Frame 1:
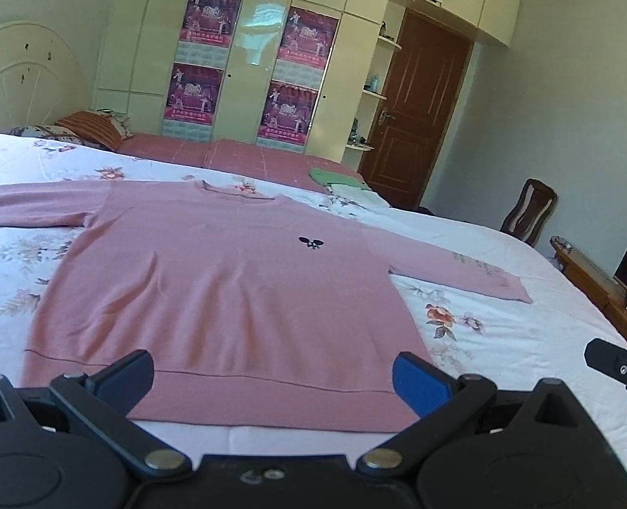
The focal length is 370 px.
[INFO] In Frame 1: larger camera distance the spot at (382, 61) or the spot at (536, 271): The spot at (382, 61).
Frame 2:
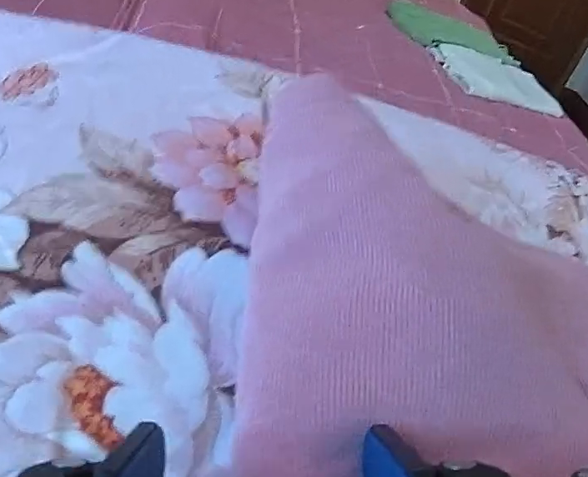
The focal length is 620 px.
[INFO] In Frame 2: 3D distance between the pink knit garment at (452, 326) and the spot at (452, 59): 1.22 m.
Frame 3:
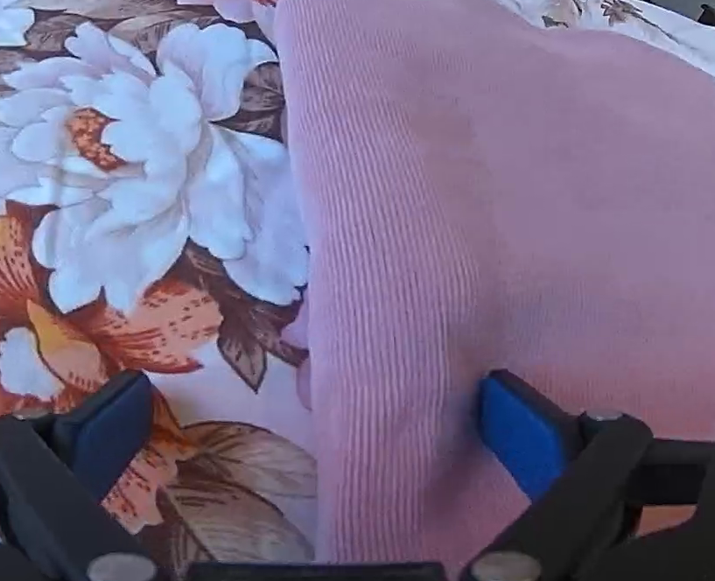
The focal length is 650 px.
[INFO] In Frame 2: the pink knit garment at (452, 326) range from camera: 0.16 m.
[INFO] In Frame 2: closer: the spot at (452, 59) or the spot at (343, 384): The spot at (343, 384).
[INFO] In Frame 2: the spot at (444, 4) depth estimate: 1.69 m.
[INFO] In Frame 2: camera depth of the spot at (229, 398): 0.19 m.
